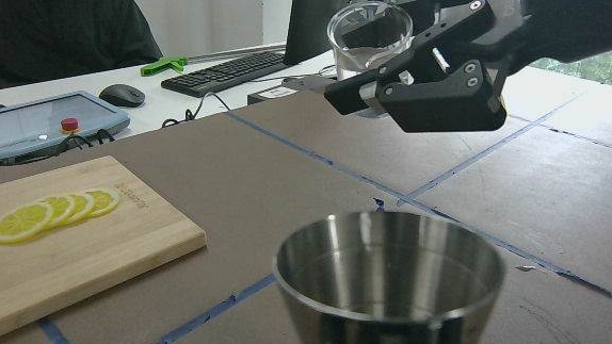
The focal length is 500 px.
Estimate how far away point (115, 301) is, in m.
0.44
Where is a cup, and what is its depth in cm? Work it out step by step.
Location: (369, 32)
Edge pixels: (332, 47), (409, 19)
Size in the image = √((409 - 332)² + (47 - 19)²) = 82 px
Physical size ≈ 4.7 cm
Distance from the camera = focal length · physical size / size in the image = 500 · 4.7 / 82 = 28.7 cm
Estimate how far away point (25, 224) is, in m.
0.50
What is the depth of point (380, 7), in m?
0.28
